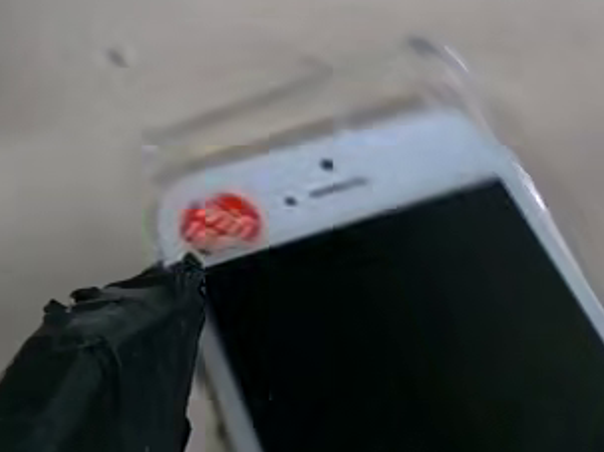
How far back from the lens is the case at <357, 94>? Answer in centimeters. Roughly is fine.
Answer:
About 14 cm.
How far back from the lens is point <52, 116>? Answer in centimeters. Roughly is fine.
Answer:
About 14 cm.
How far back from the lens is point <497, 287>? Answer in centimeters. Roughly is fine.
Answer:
About 12 cm.
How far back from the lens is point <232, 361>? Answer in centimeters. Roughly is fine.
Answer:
About 12 cm.
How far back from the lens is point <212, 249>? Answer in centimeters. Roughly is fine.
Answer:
About 13 cm.
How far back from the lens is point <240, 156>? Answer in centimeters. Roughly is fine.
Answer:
About 14 cm.
